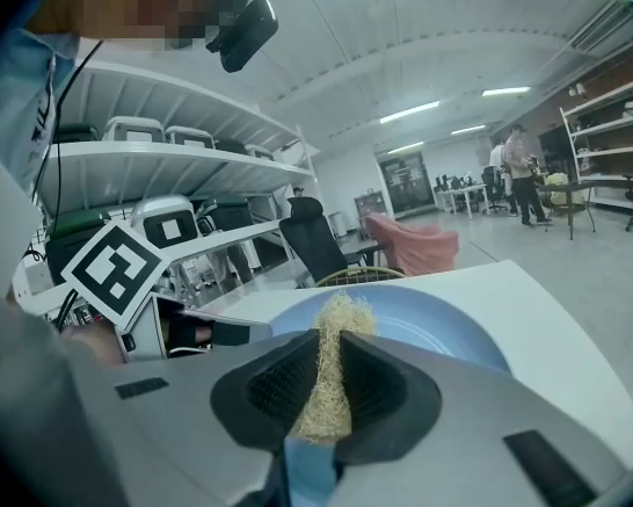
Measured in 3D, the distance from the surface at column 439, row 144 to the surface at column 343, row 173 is 3.14 meters.
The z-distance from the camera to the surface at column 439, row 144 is 3.94 meters.
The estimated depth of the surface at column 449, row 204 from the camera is 4.29 meters.
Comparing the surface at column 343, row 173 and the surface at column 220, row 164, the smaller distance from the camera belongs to the surface at column 220, row 164.
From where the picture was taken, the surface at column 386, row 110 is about 2.95 meters away.
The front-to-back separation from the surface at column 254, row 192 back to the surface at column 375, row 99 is 0.78 meters.
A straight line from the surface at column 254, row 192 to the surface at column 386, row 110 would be 3.49 meters long.
